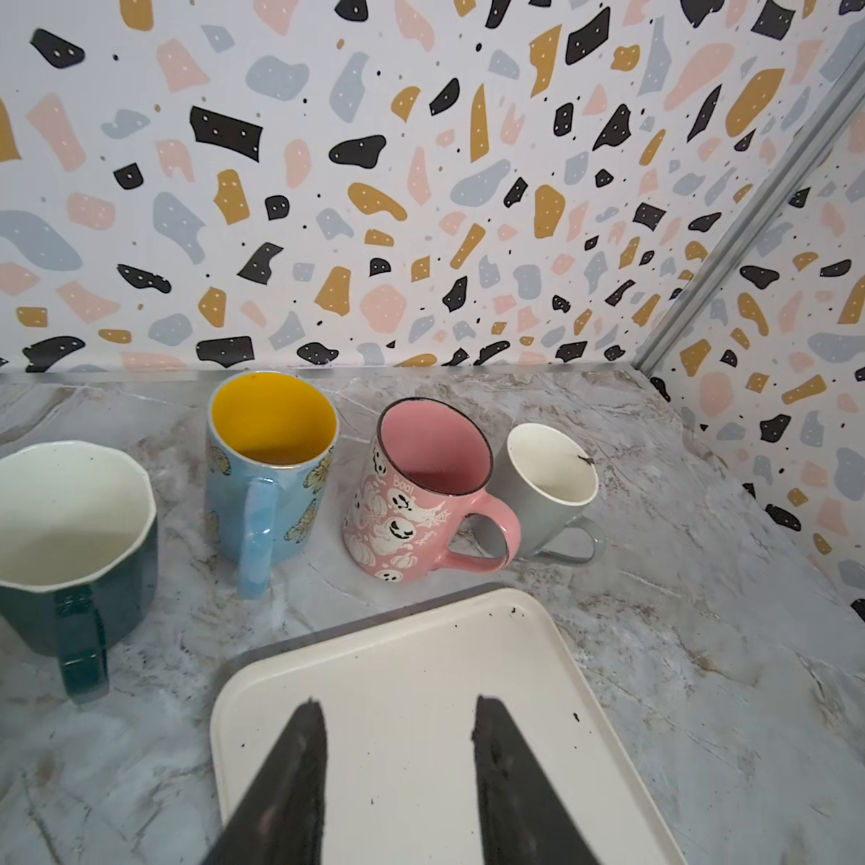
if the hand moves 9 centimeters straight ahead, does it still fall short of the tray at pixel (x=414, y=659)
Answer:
Yes.
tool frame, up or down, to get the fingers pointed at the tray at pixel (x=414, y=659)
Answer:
Down.
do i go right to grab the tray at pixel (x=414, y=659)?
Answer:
Yes.
